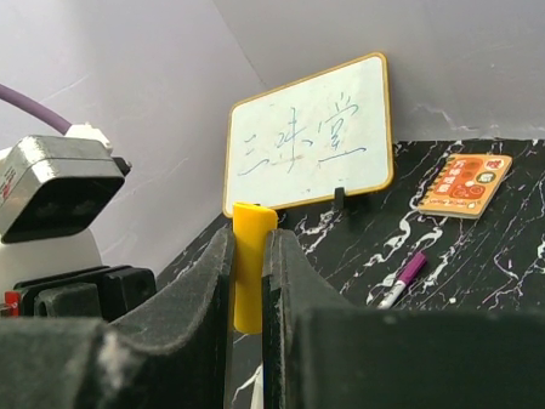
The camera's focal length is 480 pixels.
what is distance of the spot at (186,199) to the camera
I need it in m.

0.864m

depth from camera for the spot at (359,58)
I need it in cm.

69.7cm

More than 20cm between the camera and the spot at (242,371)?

yes

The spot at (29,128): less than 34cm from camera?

no

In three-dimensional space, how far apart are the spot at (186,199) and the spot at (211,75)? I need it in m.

0.231m

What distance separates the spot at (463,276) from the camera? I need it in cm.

47.1cm

